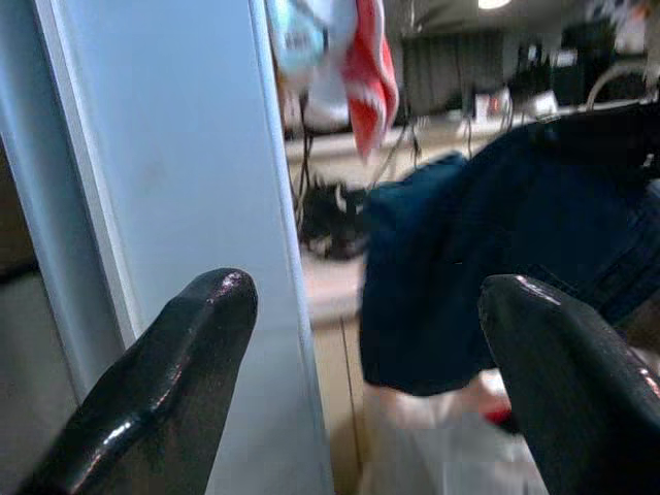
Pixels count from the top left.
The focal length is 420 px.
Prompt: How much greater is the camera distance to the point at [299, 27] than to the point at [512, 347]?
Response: 28.1 cm

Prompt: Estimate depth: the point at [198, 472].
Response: 7.2 cm

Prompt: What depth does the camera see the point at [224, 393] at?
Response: 8.4 cm

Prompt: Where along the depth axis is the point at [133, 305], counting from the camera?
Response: 31.3 cm

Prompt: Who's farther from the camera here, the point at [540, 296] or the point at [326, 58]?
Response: the point at [326, 58]

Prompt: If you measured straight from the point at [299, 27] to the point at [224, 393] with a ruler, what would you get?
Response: 36.3 cm

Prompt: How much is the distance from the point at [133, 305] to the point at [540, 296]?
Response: 30.1 cm

